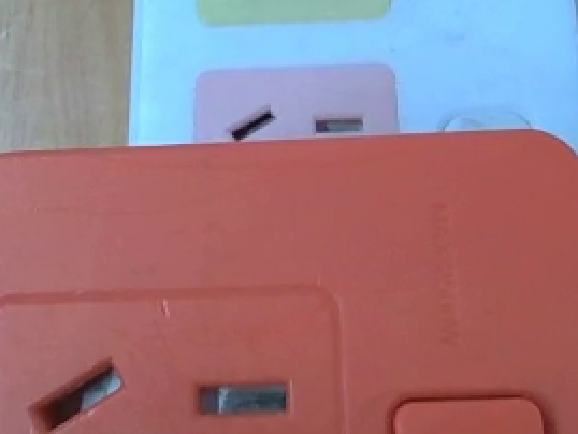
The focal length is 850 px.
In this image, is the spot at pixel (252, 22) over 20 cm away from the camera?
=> no
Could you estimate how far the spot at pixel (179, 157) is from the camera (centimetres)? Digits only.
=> 8
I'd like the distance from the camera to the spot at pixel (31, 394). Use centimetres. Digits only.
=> 7
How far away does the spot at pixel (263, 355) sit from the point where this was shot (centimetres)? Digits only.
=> 7
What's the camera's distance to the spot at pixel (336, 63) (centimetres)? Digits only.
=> 14
